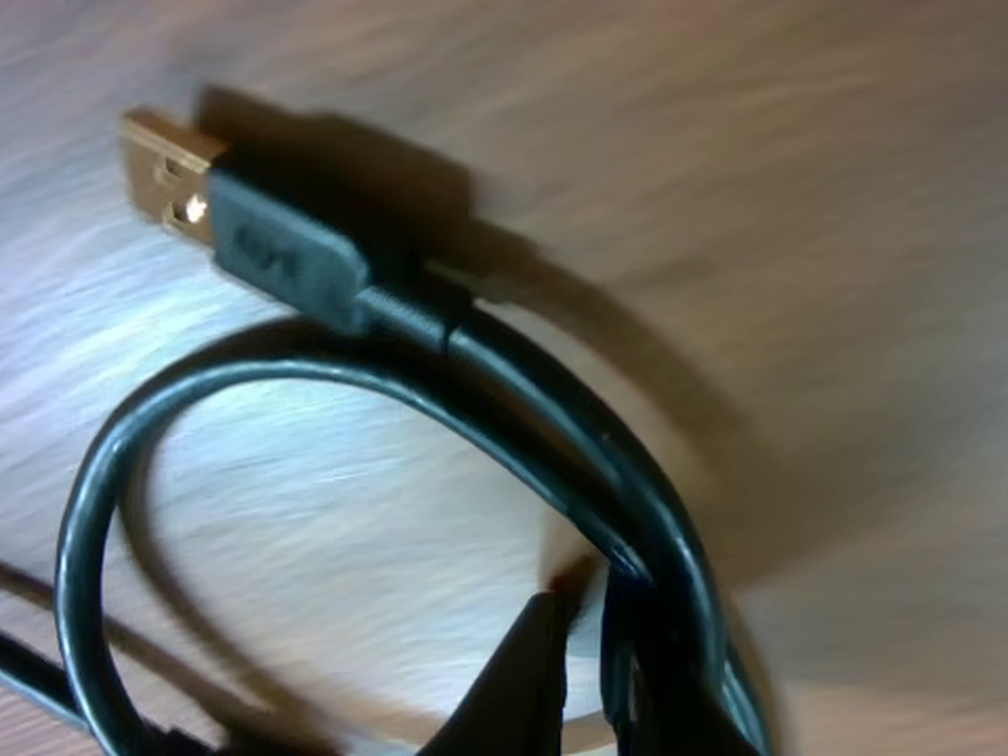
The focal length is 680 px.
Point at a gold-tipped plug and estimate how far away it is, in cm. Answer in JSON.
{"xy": [171, 154], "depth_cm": 7.2}
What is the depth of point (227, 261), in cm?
7.5
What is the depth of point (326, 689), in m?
0.108
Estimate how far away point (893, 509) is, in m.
0.083
